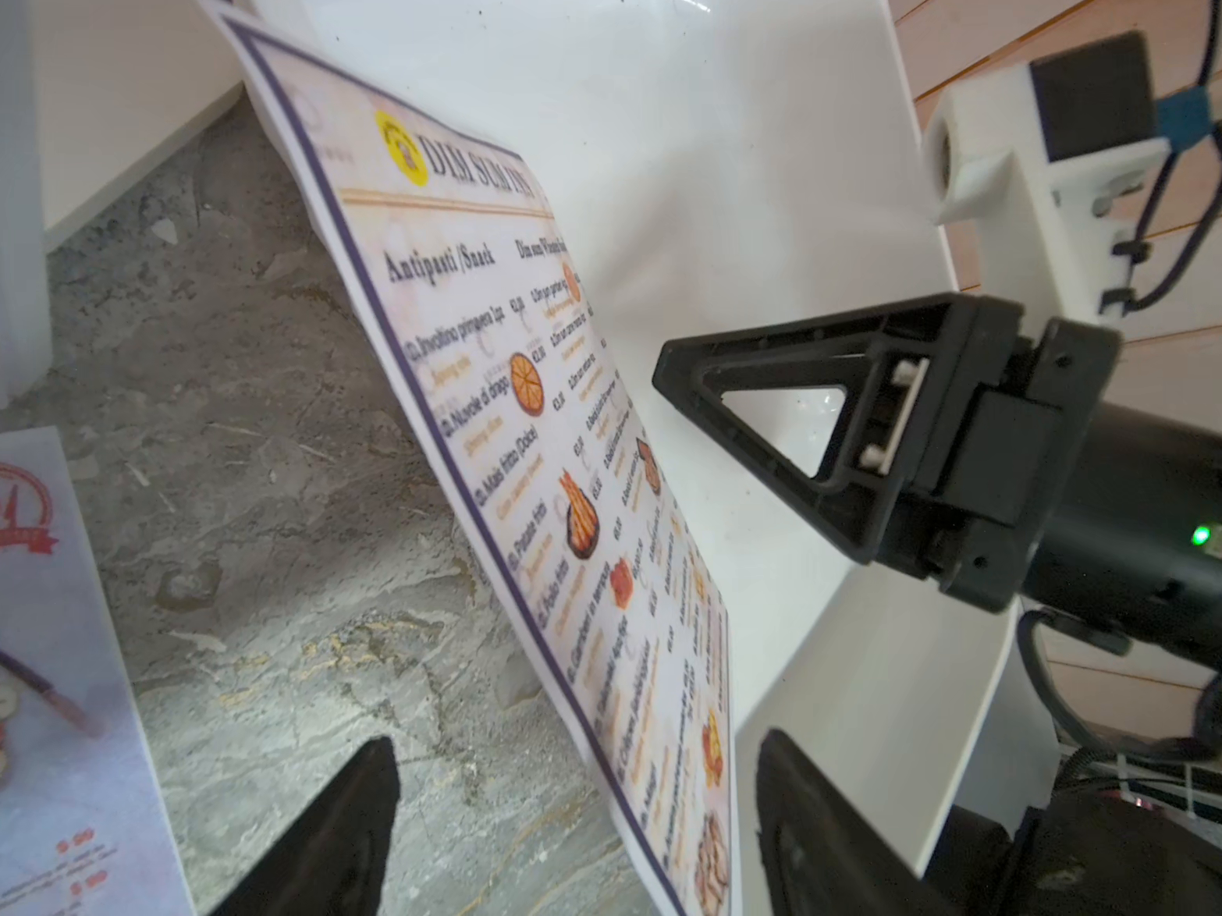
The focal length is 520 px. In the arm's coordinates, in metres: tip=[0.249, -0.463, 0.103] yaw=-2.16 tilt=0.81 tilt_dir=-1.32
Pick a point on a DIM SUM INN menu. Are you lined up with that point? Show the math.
DIM SUM INN menu: at (429, 208)
Going straight down, the gripper lands at: (417, 653)
Gap right in the image ~ -0.026 m (measured parallel to the ground, though from here the point appears right of the landing spot)
Gap up in the image ~ 0.096 m
Image right, in the arm's axes = (cos(yaw), sin(yaw)) = (cos(-2.16), sin(-2.16)) = (-0.556, -0.831)
Image up, in the arm's axes = (-sin(yaw), cos(yaw)) = (0.831, -0.556)
Move = gap right * image right + gap up * image up = -0.026 * (-0.556, -0.831) + 0.096 * (0.831, -0.556) = (0.094, -0.032) m
New position = tip + move = (0.249, -0.463) + (0.094, -0.032) = (0.343, -0.495) m
Distance to move = sqrt(0.094**2 + (-0.032)**2) = 0.099 m
Lined up (within 0.02 m)? 0.099 >= 0.02, so no
